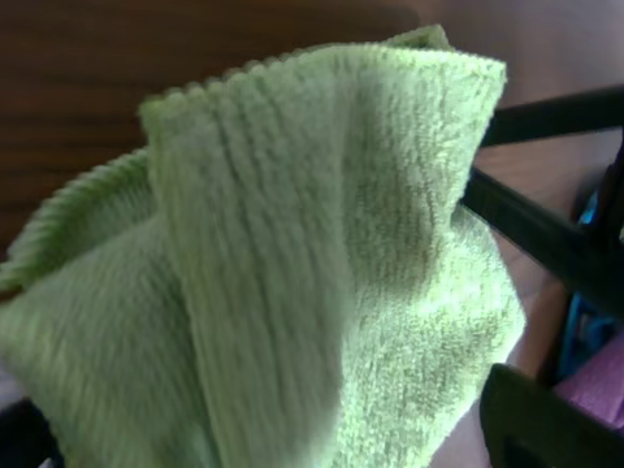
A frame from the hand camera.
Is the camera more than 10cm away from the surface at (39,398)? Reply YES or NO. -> NO
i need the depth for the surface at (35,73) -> 7.9cm
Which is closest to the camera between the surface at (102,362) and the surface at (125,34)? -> the surface at (102,362)
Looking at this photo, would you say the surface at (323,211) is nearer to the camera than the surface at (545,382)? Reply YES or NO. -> YES
